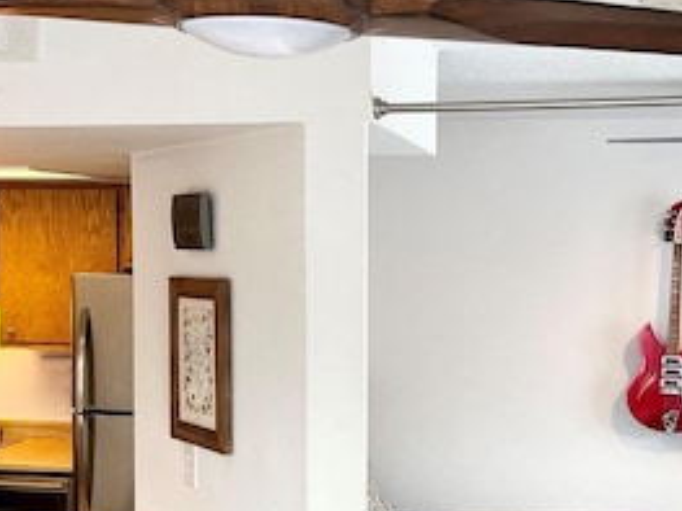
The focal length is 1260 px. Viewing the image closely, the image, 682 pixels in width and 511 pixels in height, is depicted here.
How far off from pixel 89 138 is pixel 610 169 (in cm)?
274

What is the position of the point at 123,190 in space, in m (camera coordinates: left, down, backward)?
(0.88, -0.26, -5.20)

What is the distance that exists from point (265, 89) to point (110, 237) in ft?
8.21

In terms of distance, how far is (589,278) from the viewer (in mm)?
5357

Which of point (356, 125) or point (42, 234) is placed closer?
point (356, 125)

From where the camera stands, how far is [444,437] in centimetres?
552

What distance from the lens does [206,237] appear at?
3.26 metres

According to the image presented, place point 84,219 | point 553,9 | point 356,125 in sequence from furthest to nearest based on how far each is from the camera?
1. point 84,219
2. point 356,125
3. point 553,9

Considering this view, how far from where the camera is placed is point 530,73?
408 cm

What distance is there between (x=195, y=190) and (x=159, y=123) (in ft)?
1.42

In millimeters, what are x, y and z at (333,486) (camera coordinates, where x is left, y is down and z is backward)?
(18, 521, -2821)

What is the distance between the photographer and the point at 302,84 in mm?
2851

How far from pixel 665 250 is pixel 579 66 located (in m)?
1.65

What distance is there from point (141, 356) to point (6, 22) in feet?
3.86

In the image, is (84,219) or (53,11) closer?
(53,11)

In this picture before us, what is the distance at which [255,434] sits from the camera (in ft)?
9.98

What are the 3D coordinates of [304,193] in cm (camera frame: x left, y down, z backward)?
(8, -14, -283)

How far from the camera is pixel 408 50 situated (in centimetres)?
331

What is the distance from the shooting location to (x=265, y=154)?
9.85 ft

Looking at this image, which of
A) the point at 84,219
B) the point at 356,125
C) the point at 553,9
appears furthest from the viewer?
the point at 84,219

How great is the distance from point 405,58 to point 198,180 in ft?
2.06

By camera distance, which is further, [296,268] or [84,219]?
[84,219]

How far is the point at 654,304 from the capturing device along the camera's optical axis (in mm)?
5290
